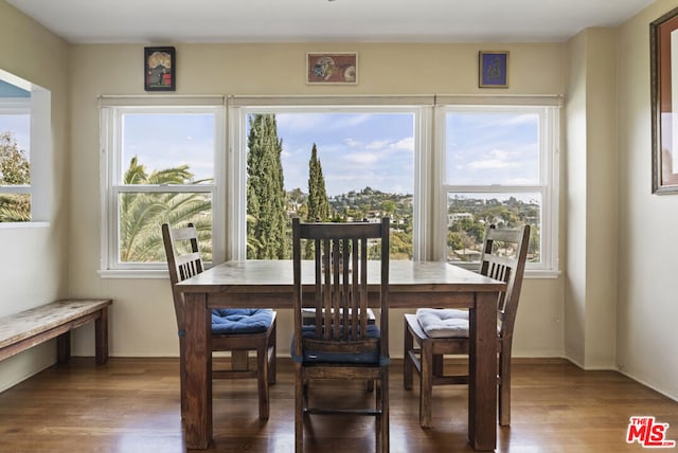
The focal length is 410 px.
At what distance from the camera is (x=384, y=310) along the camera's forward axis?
1679 millimetres

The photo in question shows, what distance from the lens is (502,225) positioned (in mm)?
3225

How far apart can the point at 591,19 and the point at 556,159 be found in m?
0.97

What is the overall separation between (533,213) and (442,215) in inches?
29.1

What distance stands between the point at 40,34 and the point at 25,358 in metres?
2.22

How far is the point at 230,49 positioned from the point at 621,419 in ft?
11.4

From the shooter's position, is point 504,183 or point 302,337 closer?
point 302,337

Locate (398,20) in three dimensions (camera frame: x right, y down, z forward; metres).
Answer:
(0.41, -1.42, 2.79)

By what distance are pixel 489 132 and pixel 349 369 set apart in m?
2.32

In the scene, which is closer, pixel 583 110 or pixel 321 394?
pixel 321 394

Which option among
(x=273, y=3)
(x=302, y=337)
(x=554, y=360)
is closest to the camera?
(x=302, y=337)

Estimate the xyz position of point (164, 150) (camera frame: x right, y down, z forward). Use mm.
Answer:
(-1381, -600, 3213)

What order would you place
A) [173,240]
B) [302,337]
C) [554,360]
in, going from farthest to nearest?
1. [554,360]
2. [173,240]
3. [302,337]

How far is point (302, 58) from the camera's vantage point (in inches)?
122

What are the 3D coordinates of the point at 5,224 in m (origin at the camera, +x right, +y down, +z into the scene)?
(-2.10, -0.01, 2.55)

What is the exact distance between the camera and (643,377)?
2639mm

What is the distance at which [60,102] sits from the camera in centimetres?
304

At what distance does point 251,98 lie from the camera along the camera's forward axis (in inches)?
122

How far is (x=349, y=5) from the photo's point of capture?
8.52ft

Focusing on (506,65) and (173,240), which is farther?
(506,65)

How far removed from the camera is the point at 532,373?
282 centimetres

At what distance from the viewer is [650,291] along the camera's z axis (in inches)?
102

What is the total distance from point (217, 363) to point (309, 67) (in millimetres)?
2350
